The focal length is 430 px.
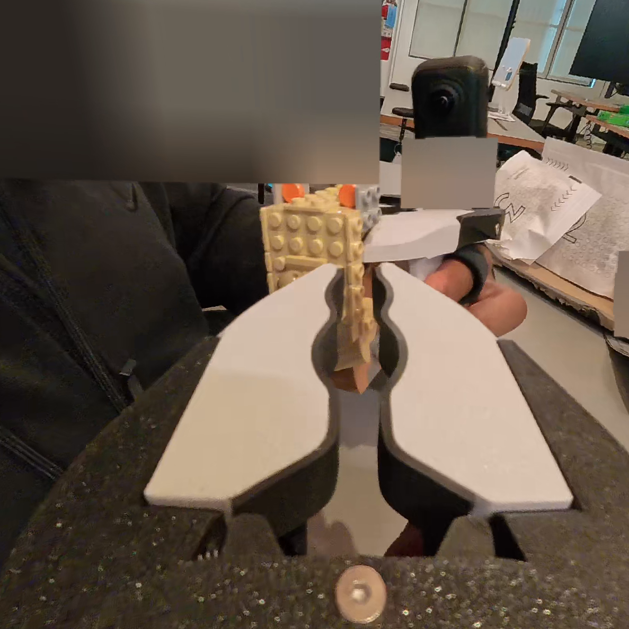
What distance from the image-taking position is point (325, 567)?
2.10 inches

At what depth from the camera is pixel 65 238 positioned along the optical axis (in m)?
0.192

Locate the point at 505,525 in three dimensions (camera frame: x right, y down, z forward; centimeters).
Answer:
(2.8, 3.0, 6.0)

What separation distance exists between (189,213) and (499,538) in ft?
1.127

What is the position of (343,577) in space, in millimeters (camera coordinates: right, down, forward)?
(4, 31, 53)

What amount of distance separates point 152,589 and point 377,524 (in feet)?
0.672

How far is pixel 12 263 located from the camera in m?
0.167

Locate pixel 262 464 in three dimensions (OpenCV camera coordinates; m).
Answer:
(-0.008, 0.024, 0.071)

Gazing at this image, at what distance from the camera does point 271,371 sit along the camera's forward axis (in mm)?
88

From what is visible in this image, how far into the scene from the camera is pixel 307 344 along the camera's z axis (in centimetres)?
9.4

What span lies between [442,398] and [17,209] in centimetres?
17.2

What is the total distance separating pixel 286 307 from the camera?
10.7 cm

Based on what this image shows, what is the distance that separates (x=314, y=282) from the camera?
0.114 meters

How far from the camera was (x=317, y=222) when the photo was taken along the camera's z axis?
0.142 meters

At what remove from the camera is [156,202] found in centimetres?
30.0
